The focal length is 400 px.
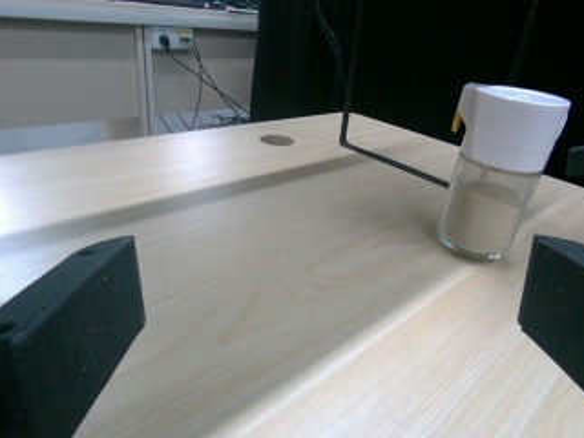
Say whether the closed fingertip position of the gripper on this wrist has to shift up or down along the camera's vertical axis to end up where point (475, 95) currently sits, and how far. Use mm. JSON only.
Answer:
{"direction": "up", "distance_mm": 94}

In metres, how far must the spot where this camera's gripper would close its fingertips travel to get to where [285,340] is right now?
0.123

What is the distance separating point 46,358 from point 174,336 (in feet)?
0.515

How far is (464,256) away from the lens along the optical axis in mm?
327

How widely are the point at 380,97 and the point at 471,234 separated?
1024mm

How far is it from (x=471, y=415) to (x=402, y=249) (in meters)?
0.151

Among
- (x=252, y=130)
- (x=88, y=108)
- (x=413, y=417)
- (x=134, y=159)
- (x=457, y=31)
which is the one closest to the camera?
(x=413, y=417)

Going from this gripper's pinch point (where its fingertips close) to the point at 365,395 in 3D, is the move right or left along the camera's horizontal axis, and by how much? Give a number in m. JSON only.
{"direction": "right", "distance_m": 0.025}

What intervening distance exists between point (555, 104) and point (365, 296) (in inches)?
7.06

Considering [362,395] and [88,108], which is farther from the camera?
[88,108]

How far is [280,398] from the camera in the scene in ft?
0.605

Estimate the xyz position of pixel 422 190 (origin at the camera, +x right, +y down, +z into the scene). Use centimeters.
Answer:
(15.0, -3.2, 45.2)

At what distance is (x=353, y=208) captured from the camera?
0.383m

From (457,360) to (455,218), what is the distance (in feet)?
0.430

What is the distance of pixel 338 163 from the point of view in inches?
19.84

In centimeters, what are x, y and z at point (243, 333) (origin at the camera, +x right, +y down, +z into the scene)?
(-2.7, 6.3, 21.9)

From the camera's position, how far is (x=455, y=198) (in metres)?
0.316

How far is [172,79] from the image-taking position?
1.621m

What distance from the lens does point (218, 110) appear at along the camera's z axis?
1.802m

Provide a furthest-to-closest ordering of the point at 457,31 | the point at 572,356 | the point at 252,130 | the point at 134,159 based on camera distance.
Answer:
the point at 457,31 → the point at 252,130 → the point at 134,159 → the point at 572,356

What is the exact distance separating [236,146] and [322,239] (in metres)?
0.237

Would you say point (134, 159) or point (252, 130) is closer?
point (134, 159)

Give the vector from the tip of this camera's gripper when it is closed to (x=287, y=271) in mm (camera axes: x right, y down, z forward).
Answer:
(-15, 30, 165)

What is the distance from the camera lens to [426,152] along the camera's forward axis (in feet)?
1.971

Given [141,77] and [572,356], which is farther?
[141,77]

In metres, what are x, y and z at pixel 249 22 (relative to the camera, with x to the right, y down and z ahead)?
(-0.180, -0.824, 1.652)

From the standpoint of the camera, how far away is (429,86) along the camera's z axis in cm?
108.4
